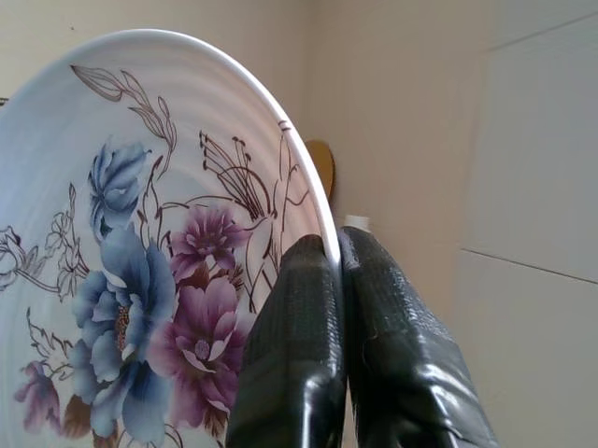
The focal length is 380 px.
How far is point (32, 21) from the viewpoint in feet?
2.66

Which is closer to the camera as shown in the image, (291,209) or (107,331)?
(291,209)

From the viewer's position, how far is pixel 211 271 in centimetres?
13.3

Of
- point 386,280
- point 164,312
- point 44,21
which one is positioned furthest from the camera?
point 44,21

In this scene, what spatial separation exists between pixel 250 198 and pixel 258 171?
10 mm

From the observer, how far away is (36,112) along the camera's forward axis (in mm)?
153

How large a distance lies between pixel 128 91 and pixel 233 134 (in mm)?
51

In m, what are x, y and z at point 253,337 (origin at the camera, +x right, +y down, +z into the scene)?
(-0.008, 0.020, 0.063)

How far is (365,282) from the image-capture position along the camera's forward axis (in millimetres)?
69

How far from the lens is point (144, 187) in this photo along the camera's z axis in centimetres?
14.9

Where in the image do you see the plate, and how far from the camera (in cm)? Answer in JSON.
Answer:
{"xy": [141, 261], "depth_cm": 14.5}

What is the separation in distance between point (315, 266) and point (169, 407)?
0.313ft

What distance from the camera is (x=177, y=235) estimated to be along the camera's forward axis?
5.52 inches

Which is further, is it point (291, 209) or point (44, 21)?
point (44, 21)

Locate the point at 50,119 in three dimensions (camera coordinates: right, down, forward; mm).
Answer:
(-103, -41, 155)

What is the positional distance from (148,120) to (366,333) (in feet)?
0.41

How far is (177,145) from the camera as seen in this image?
0.14 m

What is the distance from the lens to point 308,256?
0.08 m
